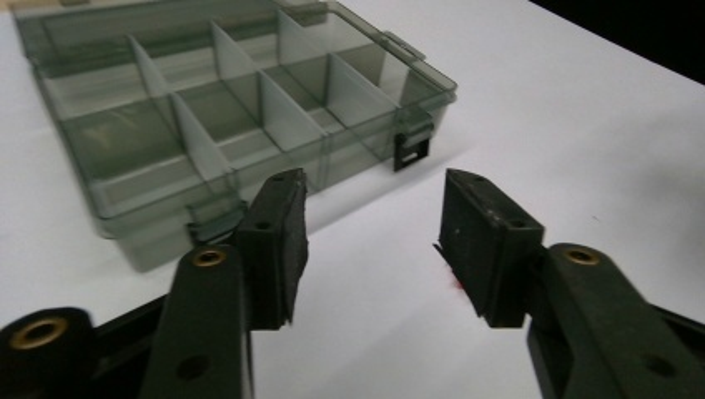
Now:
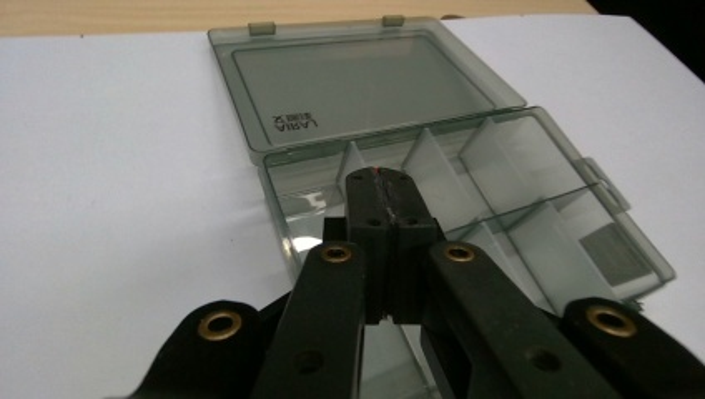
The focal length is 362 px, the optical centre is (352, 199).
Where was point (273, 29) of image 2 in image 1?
[87, 0]
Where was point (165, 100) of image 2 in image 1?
out of view
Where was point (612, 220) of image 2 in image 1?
[408, 67]
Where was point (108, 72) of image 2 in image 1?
out of view
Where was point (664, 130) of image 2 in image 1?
[486, 29]
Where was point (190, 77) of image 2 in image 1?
out of view
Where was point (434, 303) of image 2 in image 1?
on the gripper
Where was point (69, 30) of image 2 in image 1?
out of view
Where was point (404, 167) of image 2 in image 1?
[220, 76]
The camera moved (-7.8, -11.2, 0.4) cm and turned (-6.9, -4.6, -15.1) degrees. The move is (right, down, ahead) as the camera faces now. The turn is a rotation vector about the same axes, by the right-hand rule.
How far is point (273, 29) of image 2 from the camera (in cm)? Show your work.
Same point in image 1: (87, 0)
Lens distortion: small
Corrected for the turn = (87, 0) rotated by (6.9, 4.6, 15.1) degrees = (176, -112)
Disparity in y = -112 - 29 = -141 px
Pixels from centre = -112 - 199 = -311 px
Depth = (focal length * move down - pixels from centre * move ahead) / disparity = (362 * (-11.2) - (-311) * 0.4) / (-141) = (-4054.4 - (-124.4)) / (-141) = -3930 / (-141) = 27.9 cm
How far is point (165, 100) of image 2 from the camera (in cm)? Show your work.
Same point in image 1: out of view, so can't triangulate
Estimated depth ≈ 23.1 cm
